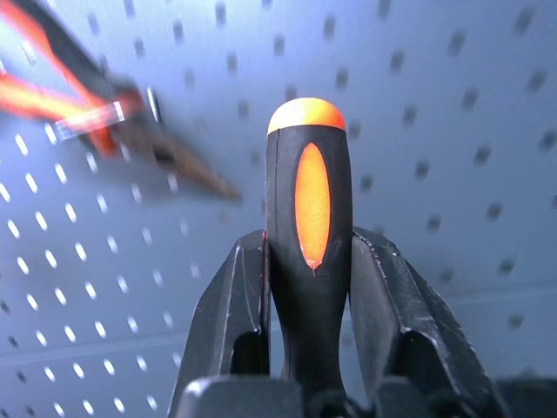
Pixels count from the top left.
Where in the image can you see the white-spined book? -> Not in frame.
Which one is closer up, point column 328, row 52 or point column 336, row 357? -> Point column 336, row 357.
